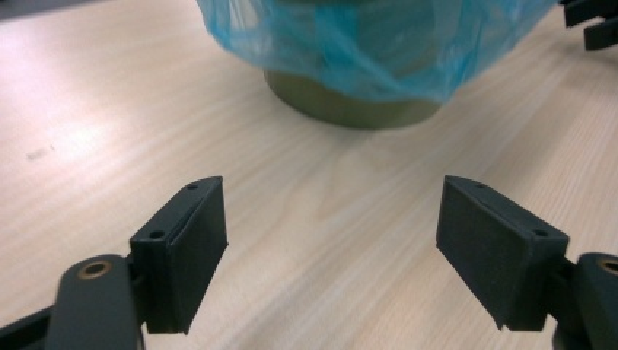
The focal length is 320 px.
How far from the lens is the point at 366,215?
188 millimetres

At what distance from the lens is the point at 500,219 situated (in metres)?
0.073

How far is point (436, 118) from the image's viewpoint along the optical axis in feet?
0.837

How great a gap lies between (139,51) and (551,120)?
0.368m

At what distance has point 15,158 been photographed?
7.62 inches

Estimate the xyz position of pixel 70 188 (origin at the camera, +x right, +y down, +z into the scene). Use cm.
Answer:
(-13.8, 0.8, 18.2)

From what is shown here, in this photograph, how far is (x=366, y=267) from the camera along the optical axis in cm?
16.6

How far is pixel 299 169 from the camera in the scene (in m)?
0.206

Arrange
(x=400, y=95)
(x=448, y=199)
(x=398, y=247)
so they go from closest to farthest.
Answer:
1. (x=448, y=199)
2. (x=398, y=247)
3. (x=400, y=95)

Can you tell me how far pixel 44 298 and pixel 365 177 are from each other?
178 millimetres

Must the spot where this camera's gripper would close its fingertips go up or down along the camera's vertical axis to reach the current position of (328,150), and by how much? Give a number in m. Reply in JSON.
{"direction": "up", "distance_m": 0.024}

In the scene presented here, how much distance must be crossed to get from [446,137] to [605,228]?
110mm

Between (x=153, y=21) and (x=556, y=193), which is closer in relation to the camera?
(x=556, y=193)

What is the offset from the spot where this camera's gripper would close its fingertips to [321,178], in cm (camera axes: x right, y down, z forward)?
(-0.2, -0.5, 9.0)

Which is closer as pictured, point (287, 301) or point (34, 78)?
point (287, 301)

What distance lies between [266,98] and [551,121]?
0.793ft

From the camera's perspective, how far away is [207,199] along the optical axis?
0.280 ft

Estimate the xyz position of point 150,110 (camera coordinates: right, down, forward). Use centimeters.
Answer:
(-11.7, -4.8, 23.3)

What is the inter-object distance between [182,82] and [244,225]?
0.491 feet

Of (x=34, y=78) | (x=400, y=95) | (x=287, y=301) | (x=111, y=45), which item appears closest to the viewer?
(x=287, y=301)

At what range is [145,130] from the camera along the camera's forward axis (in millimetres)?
218

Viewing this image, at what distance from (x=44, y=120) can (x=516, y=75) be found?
0.409 meters

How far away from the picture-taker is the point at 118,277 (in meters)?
0.061

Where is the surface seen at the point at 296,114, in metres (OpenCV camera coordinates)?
(-0.009, -0.047, 0.243)

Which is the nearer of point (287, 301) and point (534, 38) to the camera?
point (287, 301)

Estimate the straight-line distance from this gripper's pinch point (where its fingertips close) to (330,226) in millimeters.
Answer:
70

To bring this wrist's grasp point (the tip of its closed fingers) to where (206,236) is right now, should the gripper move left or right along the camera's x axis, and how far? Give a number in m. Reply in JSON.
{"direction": "left", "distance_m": 0.037}
